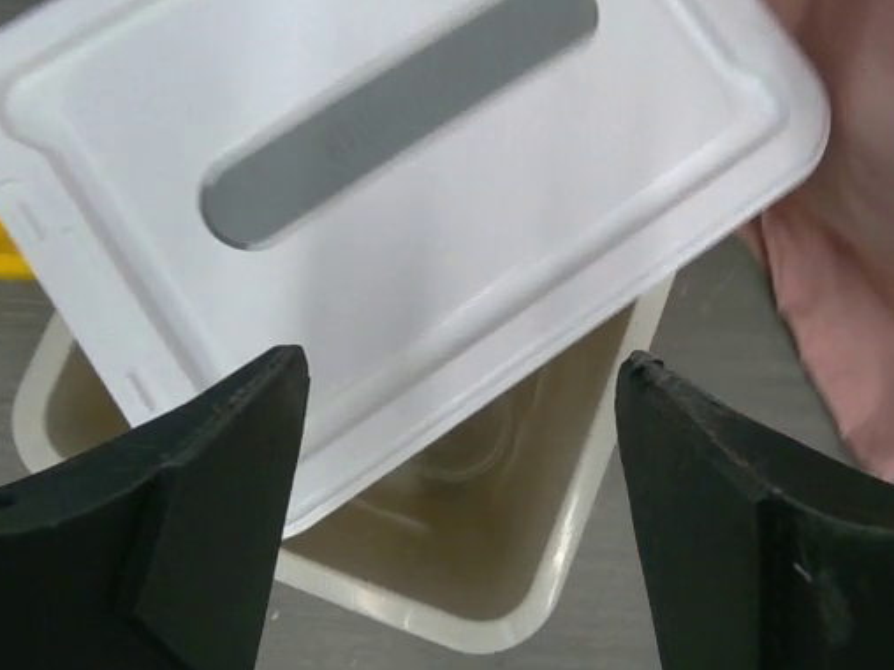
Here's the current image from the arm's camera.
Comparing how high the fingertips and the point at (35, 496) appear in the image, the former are higher.
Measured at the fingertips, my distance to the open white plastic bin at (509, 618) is 17.0 centimetres.
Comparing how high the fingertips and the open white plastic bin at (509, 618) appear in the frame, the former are higher.
